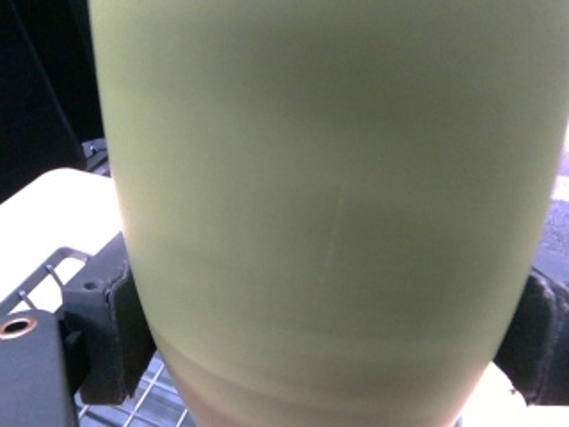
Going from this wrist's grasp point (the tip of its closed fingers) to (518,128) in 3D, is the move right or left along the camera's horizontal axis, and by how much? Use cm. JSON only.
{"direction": "right", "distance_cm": 2.0}

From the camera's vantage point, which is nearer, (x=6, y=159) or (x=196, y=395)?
(x=196, y=395)

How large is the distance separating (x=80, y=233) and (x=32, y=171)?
3.052 ft

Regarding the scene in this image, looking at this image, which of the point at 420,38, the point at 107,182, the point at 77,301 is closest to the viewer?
the point at 420,38

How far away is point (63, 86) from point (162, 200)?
52.27 inches

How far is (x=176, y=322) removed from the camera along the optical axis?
0.063 meters

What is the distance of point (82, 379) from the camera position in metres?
0.070

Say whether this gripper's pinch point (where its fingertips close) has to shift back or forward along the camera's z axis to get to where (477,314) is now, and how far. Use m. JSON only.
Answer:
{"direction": "back", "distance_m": 0.054}

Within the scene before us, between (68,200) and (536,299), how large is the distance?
45.5 centimetres

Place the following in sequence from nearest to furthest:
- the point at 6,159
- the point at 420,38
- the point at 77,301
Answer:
the point at 420,38 < the point at 77,301 < the point at 6,159

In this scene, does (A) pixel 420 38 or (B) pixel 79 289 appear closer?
(A) pixel 420 38

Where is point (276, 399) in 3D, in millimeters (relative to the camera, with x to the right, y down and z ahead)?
(-1, 31, 64)

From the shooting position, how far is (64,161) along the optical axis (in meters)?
1.222

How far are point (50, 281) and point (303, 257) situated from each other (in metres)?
0.356

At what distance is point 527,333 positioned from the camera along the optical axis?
0.244 ft

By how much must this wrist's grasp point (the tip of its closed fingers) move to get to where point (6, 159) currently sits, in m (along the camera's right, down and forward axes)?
(-0.773, -0.156, 0.934)

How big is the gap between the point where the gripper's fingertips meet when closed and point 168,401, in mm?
177

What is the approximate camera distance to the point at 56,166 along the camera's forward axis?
1196 millimetres

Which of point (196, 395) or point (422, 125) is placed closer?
point (422, 125)

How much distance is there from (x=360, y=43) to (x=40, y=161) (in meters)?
1.335

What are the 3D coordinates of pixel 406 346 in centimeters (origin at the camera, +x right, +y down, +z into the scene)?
(1.8, 2.0, 5.7)

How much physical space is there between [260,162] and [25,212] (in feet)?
1.501

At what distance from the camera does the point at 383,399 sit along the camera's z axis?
63mm

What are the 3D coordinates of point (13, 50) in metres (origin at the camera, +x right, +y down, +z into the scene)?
(-0.707, -0.424, 0.991)

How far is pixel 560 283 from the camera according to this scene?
68mm

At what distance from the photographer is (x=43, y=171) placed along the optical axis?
1163mm

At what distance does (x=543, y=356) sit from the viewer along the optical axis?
0.071m
